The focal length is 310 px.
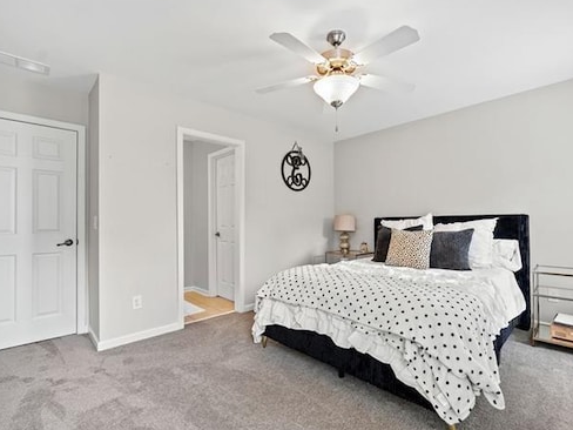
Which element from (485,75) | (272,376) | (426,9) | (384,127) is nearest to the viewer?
(426,9)

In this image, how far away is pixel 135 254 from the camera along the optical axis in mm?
3067

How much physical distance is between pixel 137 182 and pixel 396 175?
3154 millimetres

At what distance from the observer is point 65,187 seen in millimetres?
3238

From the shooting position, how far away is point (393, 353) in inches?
71.0

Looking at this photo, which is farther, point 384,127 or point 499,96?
point 384,127

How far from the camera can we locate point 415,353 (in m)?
1.69

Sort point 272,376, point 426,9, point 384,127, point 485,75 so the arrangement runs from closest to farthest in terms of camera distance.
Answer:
point 426,9, point 272,376, point 485,75, point 384,127

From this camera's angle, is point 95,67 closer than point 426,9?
No

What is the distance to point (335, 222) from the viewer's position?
4.60 metres

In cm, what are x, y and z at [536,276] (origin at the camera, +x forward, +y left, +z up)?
(291, -245, -60)

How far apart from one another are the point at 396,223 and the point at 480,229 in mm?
933

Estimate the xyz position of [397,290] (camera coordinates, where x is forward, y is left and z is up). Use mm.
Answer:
(1988, -726, -494)

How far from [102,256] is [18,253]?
81cm

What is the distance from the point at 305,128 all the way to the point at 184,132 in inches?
68.6

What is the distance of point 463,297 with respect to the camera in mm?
1829

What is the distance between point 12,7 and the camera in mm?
2033

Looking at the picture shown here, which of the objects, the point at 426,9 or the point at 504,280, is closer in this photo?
the point at 426,9

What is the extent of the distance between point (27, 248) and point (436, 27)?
3.86 meters

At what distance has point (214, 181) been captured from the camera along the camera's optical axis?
4853 millimetres

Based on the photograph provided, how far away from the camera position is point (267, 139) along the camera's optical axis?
4159mm

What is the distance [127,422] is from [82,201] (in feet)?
7.61

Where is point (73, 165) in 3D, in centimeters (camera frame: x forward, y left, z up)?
(328, 212, 50)
